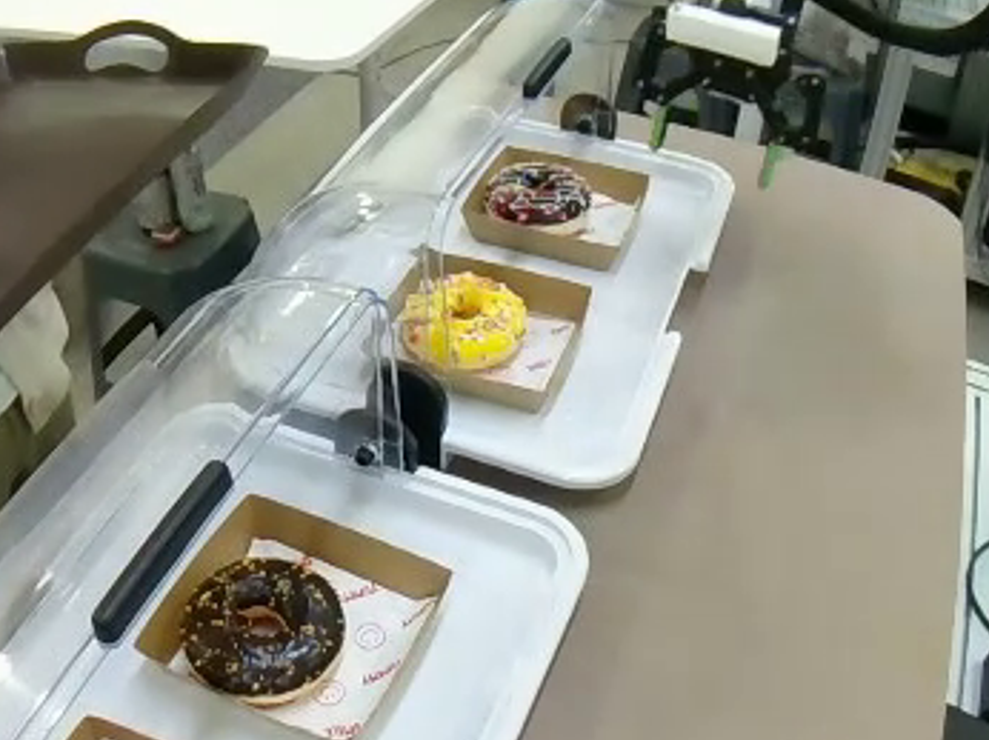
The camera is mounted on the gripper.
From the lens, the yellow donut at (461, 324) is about 750 millimetres away.
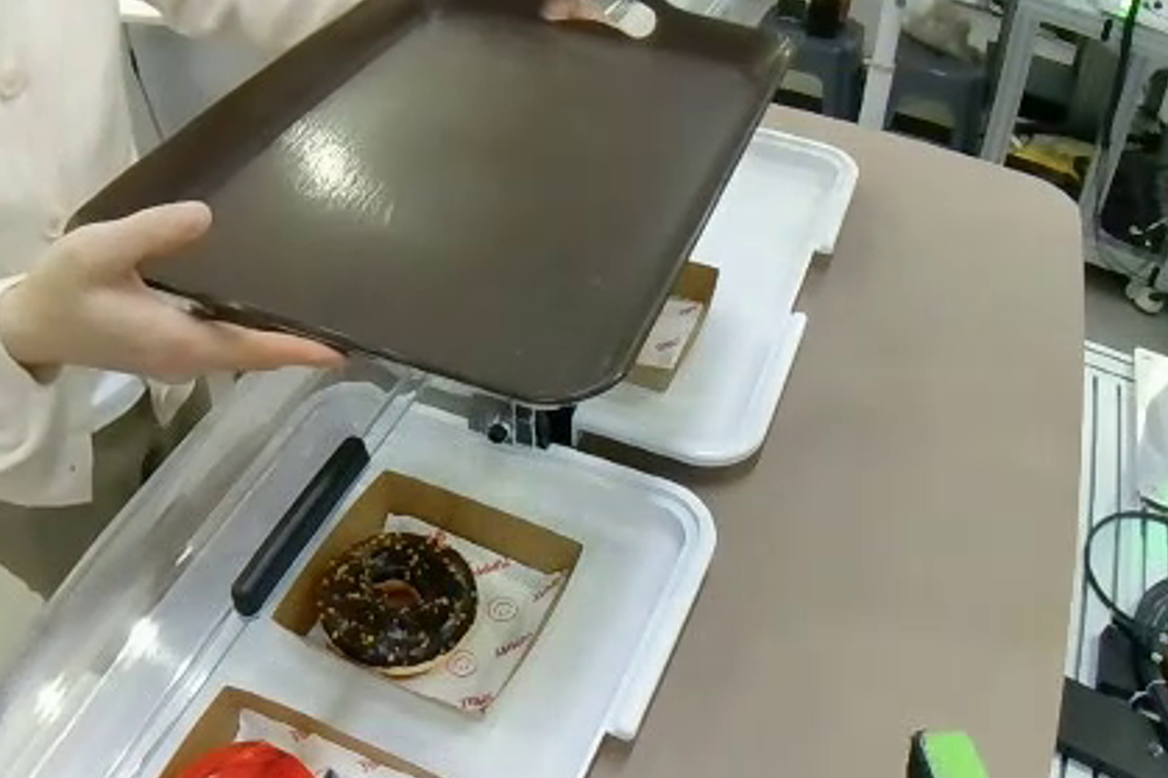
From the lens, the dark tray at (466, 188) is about 537 millimetres away.
